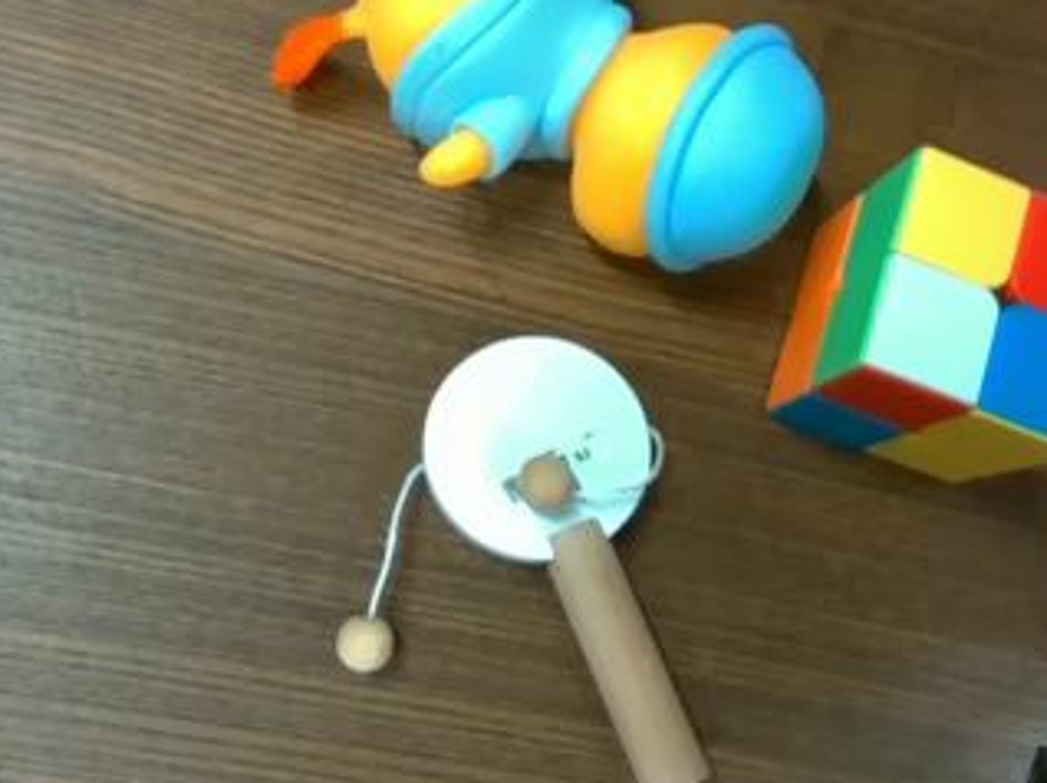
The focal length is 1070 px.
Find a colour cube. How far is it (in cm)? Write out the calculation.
Location: (949, 343)
Edges: (911, 465), (1007, 182)
Apparent size = √((1007 − 911)² + (465 − 182)²) = 299 px
Actual size ≈ 6.4 cm
Distance = focal length × actual size ÷ apparent size = 1070 × 6.4 ÷ 299 = 22.9 cm
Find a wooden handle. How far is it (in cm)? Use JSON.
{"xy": [607, 616], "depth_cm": 22.3}
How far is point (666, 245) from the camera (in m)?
0.23
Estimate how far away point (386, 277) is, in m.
0.25
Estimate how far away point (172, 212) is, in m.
0.24
